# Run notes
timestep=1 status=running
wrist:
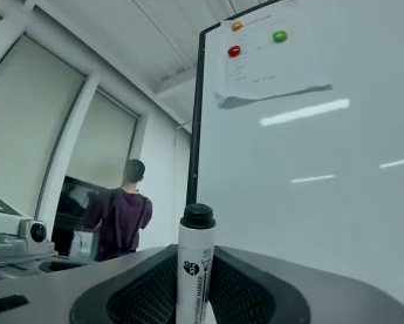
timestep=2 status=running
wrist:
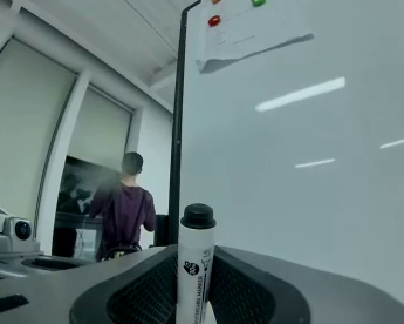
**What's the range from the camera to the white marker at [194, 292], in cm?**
Maybe 8.4 centimetres.

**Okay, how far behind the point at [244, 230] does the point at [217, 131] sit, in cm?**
About 5.4 centimetres.

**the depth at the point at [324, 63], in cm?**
17.9 centimetres or so.

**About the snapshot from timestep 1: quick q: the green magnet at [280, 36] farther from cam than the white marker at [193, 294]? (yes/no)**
Yes.

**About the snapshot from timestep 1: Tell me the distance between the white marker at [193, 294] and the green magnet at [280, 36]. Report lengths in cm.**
They're about 40.6 centimetres apart.

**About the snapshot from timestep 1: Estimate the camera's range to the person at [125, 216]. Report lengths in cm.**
The camera is 123.3 centimetres from the person at [125, 216].

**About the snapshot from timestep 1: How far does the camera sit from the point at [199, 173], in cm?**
Depth: 29.2 centimetres.

